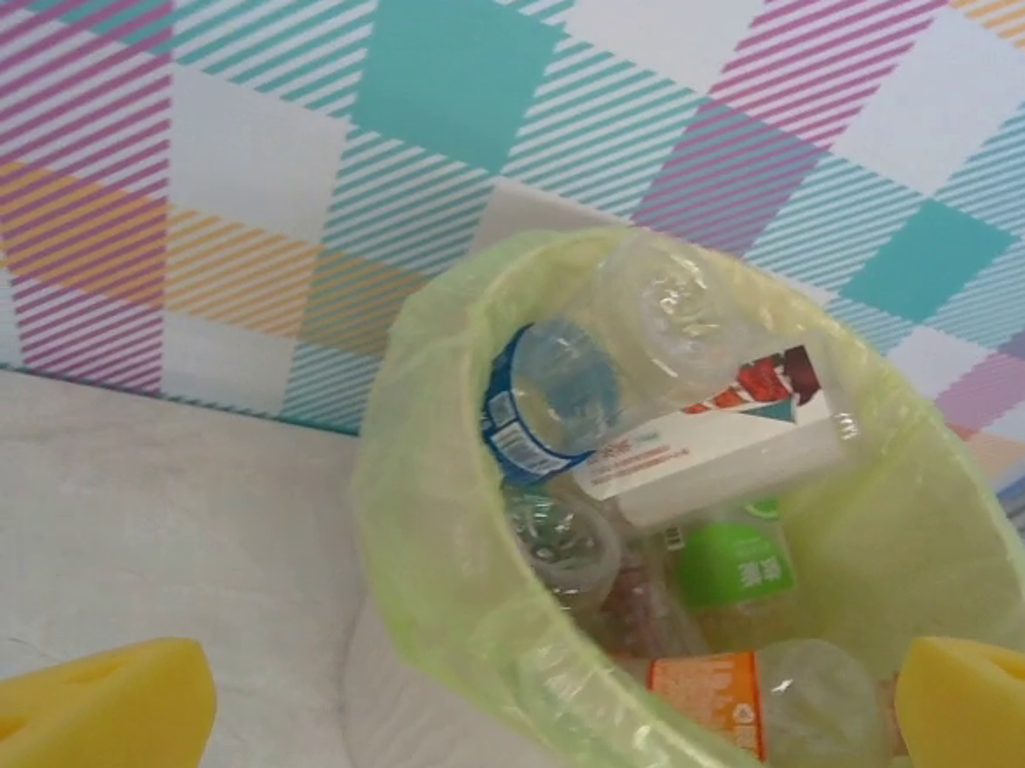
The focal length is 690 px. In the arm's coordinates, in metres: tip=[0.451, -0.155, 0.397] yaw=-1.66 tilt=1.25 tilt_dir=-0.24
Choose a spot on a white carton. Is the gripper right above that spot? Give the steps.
White carton: pixel (716, 449)
Going straight down, the gripper lands: below the image
Gap right in the image ~ 0.124 m
Gap up in the image ~ 0.160 m
Image right, in the arm's axes = (cos(yaw), sin(yaw)) = (cos(-1.66), sin(-1.66)) = (-0.089, -0.996)
Image up, in the arm's axes = (-sin(yaw), cos(yaw)) = (0.996, -0.089)
Move = gap right * image right + gap up * image up = 0.124 * (-0.089, -0.996) + 0.160 * (0.996, -0.089) = (0.148, -0.138) m
Goal = tip + move = (0.451, -0.155) + (0.148, -0.138) = (0.599, -0.293) m
Length of the move = sqrt(0.148**2 + (-0.138)**2) = 0.202 m
Lined up (within 0.02 m)? 0.202 >= 0.02, so no
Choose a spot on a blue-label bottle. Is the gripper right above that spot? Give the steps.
Blue-label bottle: pixel (542, 397)
Going straight down, the gripper lands: below the image
Gap right in the image ~ 0.041 m
Gap up in the image ~ 0.158 m
Image right, in the arm's axes = (cos(yaw), sin(yaw)) = (cos(-1.66), sin(-1.66)) = (-0.089, -0.996)
Image up, in the arm's axes = (-sin(yaw), cos(yaw)) = (0.996, -0.089)
Move = gap right * image right + gap up * image up = 0.041 * (-0.089, -0.996) + 0.158 * (0.996, -0.089) = (0.154, -0.055) m
Goal = tip + move = (0.451, -0.155) + (0.154, -0.055) = (0.605, -0.210) m
Length of the move = sqrt(0.154**2 + (-0.055)**2) = 0.164 m
Lined up (within 0.02 m)? 0.164 >= 0.02, so no
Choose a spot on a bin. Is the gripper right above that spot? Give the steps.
Bin: pixel (454, 571)
Going straight down, the gripper lands: below the image
Gap right in the image ~ 0.008 m
Gap up in the image ~ 0.061 m
Image right, in the arm's axes = (cos(yaw), sin(yaw)) = (cos(-1.66), sin(-1.66)) = (-0.089, -0.996)
Image up, in the arm's axes = (-sin(yaw), cos(yaw)) = (0.996, -0.089)
Move = gap right * image right + gap up * image up = 0.008 * (-0.089, -0.996) + 0.061 * (0.996, -0.089) = (0.060, -0.013) m
Goal = tip + move = (0.451, -0.155) + (0.060, -0.013) = (0.511, -0.168) m
Length of the move = sqrt(0.060**2 + (-0.013)**2) = 0.061 m
Lined up (within 0.02 m)? 0.061 >= 0.02, so no
